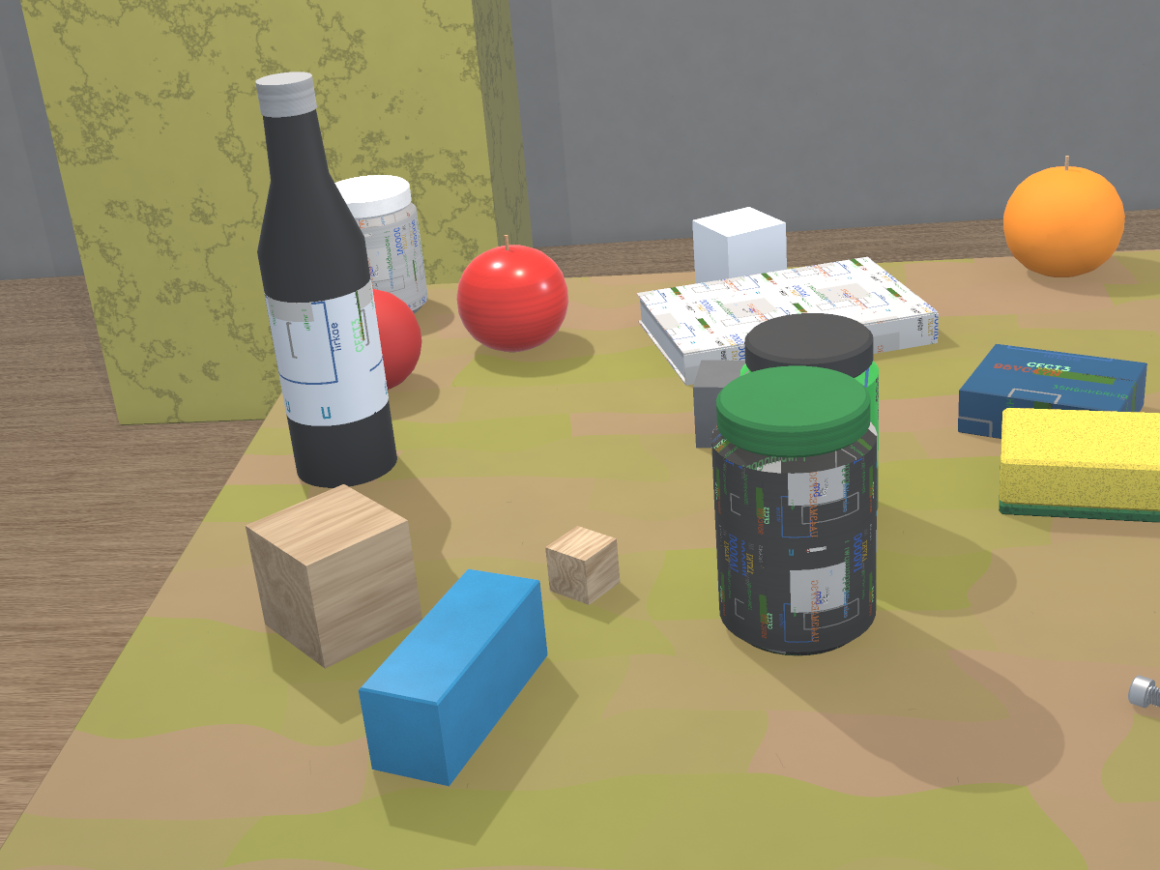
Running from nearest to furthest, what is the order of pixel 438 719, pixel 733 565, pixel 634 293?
pixel 438 719 < pixel 733 565 < pixel 634 293

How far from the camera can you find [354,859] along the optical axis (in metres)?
0.59

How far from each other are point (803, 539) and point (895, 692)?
3.07 inches

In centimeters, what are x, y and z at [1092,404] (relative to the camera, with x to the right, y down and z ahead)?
(28.3, -1.7, 84.0)

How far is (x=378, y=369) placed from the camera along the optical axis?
34.42 inches

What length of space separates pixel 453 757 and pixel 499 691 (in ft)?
0.14

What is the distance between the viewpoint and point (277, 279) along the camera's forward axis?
0.83m

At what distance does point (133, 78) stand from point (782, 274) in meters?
2.08

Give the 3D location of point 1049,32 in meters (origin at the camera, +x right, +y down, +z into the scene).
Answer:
(1.138, -0.976, 3.692)

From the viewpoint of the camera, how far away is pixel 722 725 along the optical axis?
2.142 ft

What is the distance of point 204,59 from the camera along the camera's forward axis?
2.81 m

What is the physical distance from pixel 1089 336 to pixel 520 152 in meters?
2.40

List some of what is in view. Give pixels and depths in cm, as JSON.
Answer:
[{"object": "bottle", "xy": [320, 301], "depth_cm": 83.4}, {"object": "book", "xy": [762, 297], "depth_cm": 104.4}]

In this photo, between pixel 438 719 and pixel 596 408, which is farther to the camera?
pixel 596 408

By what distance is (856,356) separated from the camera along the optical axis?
745 millimetres

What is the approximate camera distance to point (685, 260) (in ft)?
12.49

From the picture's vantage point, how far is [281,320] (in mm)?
845

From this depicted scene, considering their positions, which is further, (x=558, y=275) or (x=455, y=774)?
(x=558, y=275)
